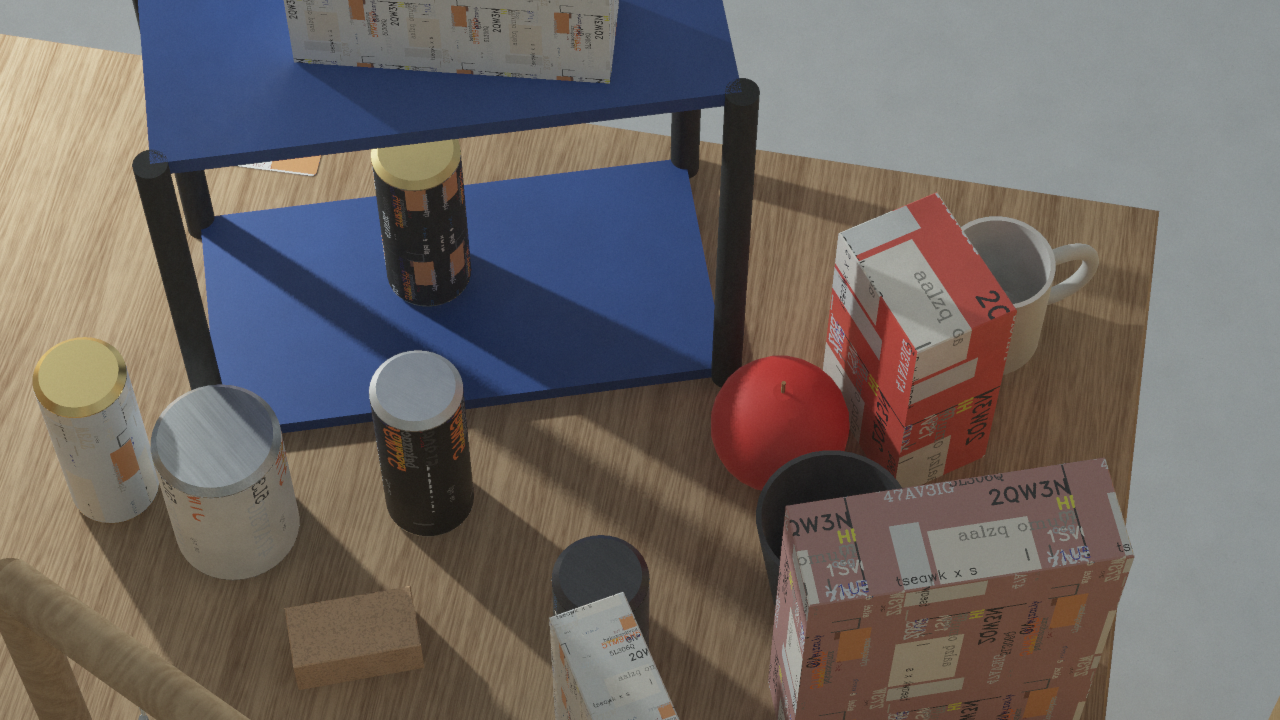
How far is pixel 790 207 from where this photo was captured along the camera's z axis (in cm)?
177.2

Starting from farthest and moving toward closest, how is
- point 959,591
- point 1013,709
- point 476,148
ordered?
point 476,148
point 1013,709
point 959,591

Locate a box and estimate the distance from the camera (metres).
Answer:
[917, 341], 1.522 metres

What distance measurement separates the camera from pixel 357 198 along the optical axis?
176.1 cm

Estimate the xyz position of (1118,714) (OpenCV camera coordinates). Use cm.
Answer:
(44.0, 32.6, 252.4)

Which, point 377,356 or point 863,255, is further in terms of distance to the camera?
point 377,356

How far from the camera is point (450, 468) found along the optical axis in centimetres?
158.2

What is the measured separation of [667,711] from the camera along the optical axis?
137.8 cm

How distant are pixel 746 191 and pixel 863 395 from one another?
0.578 ft

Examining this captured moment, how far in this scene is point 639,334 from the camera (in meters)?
1.708

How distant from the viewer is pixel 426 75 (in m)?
1.463

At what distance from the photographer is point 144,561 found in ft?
5.367

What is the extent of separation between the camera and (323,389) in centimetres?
168.6

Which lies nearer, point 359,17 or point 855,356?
point 359,17

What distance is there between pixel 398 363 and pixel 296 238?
0.735 feet

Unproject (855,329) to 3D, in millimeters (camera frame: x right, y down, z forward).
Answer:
(126, -18, 1600)

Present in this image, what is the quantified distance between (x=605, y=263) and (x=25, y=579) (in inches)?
23.79

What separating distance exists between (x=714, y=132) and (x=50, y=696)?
5.448 feet
